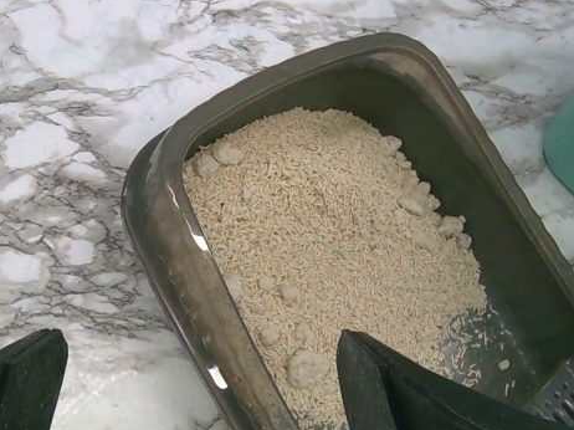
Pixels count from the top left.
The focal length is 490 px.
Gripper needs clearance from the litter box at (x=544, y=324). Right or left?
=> Left
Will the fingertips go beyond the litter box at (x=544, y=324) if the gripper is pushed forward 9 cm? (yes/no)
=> No
